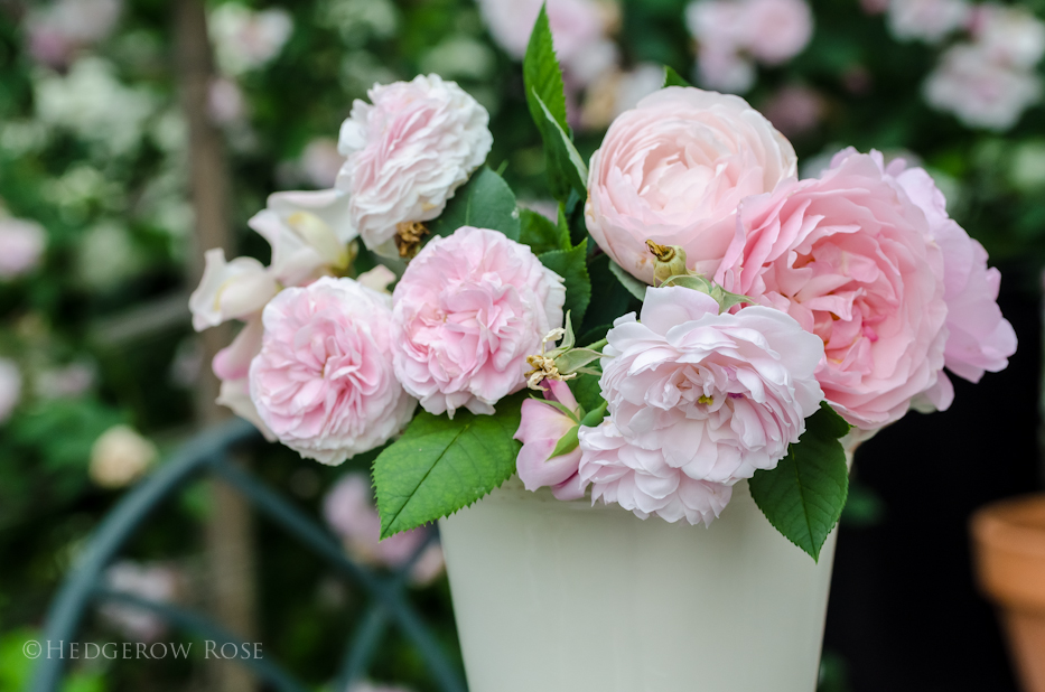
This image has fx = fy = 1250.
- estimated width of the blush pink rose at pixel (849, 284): 10.0 centimetres
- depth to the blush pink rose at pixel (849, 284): 47.7 centimetres
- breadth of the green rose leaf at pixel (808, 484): 3.5 centimetres
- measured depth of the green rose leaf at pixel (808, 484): 47.3 centimetres
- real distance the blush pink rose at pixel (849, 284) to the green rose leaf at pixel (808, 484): 7.7 centimetres
